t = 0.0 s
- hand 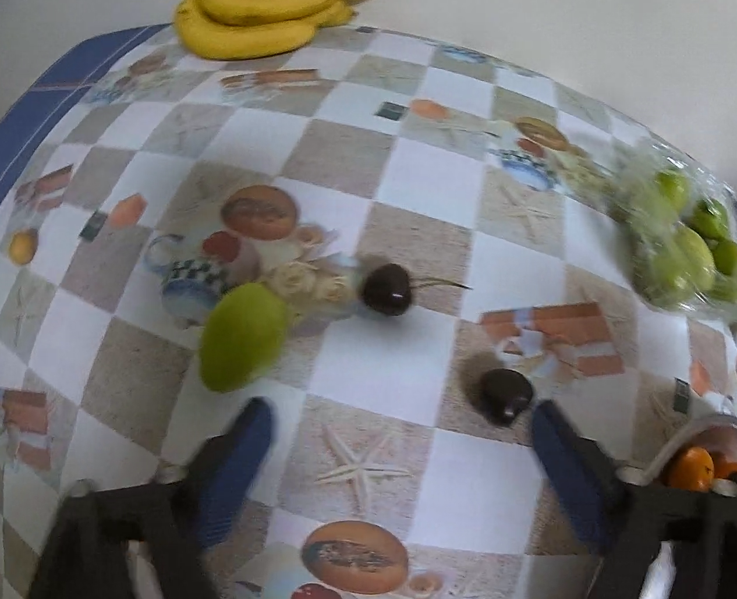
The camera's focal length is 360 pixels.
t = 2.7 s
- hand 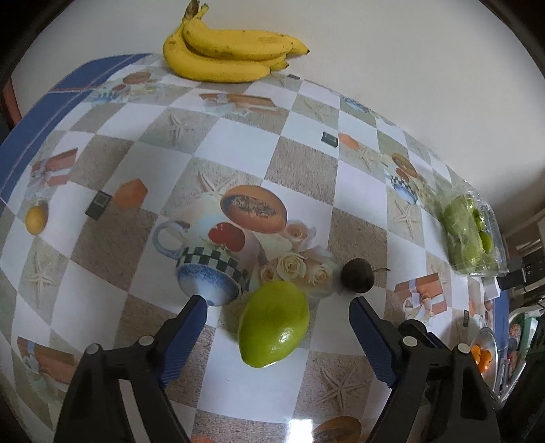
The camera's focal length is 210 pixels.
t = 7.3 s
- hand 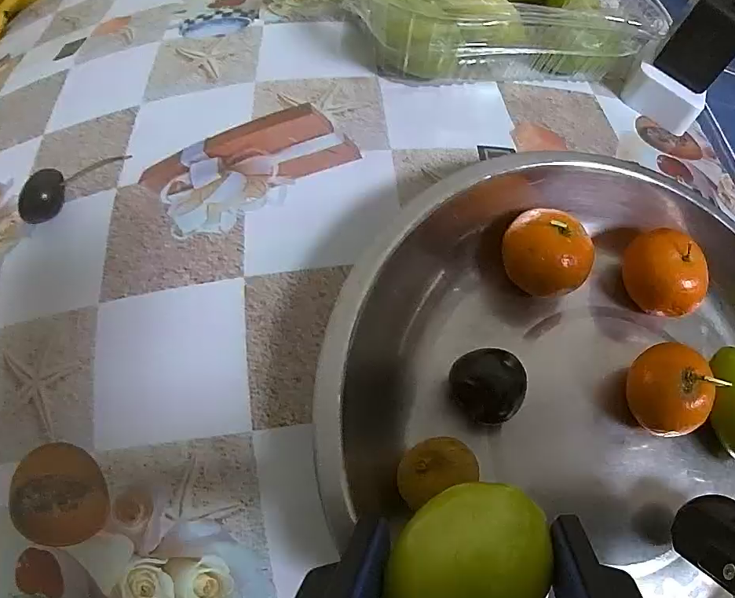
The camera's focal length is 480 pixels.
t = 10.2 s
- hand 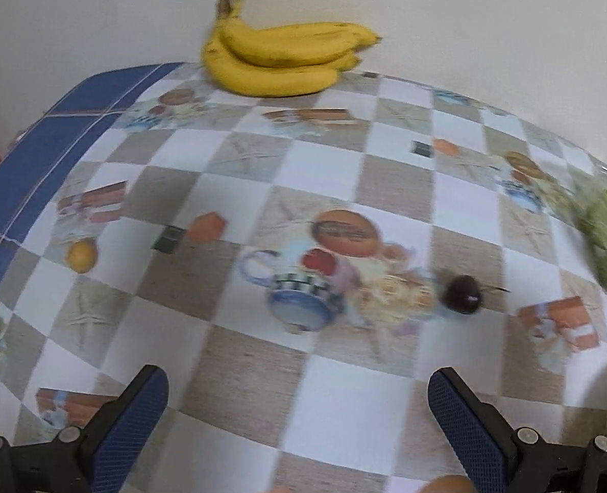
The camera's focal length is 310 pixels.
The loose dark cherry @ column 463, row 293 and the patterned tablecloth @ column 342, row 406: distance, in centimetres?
10.5

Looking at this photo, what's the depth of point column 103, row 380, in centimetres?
16.7

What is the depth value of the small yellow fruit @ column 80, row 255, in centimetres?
20.2

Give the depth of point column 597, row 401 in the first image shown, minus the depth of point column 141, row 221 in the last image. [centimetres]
-6.3

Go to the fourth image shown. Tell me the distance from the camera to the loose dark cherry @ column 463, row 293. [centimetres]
18.4

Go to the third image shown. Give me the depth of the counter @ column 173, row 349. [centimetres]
17.6

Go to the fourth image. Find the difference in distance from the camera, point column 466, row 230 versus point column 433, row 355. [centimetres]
5.3

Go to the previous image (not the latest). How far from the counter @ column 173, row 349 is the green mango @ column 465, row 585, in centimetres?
13.8

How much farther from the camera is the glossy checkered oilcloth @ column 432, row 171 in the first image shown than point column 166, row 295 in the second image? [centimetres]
11.1

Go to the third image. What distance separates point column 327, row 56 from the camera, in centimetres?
25.5

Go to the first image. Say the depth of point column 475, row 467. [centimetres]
16.2

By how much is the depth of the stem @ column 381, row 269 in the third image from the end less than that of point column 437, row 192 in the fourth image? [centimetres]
8.0

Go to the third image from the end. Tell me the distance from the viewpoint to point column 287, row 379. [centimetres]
12.1

